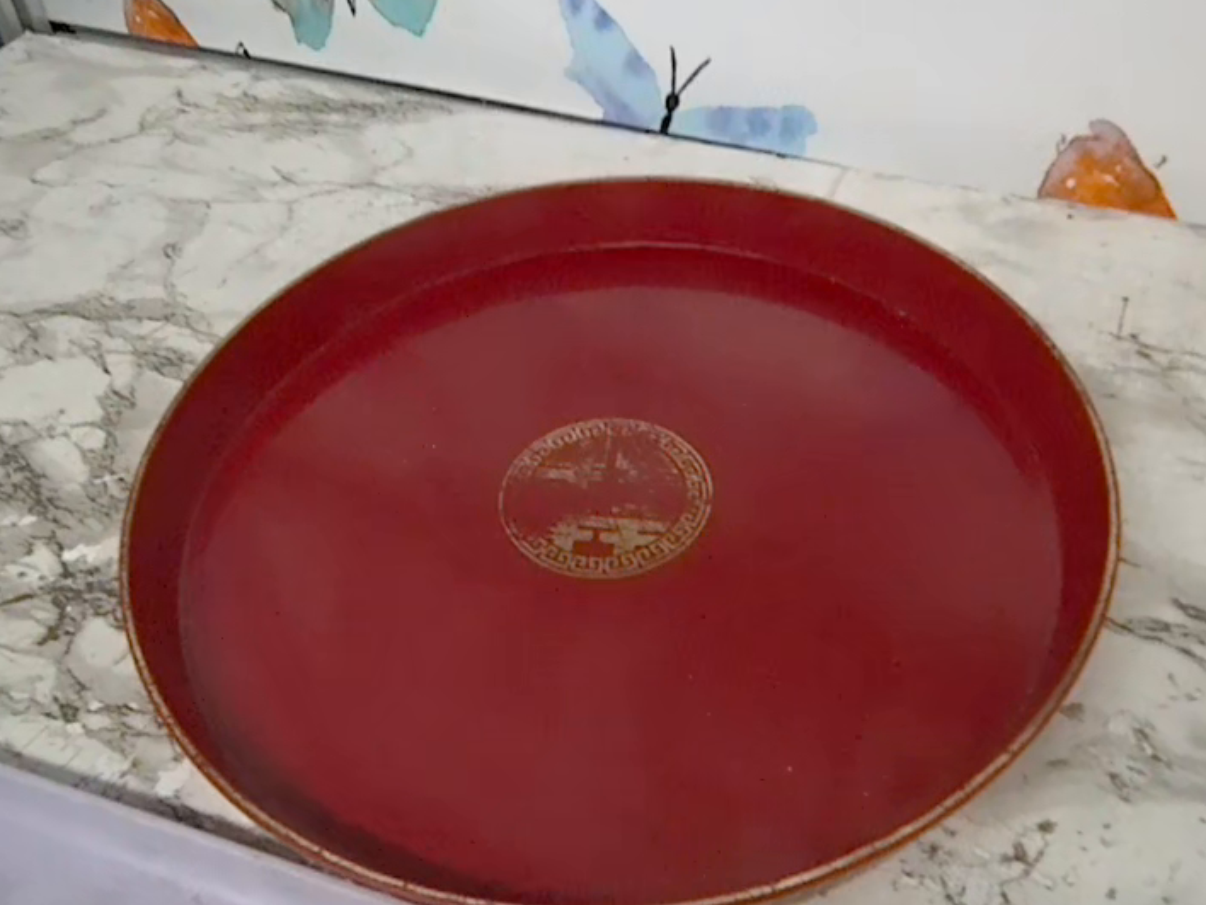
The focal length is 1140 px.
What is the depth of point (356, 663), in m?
0.341
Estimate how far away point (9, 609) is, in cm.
37.4
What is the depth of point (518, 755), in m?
0.313
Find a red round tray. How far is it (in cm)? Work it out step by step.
Position in the image: (619, 513)
Opposite edges: (127, 608), (1112, 496)
Size in the image = sqrt((1112 - 127)**2 + (608 - 496)**2) = 991 px
Real size ~ 29.3 cm
Distance = focal length * real size / size in the image = 1140 * 29.3 / 991 = 33.7 cm
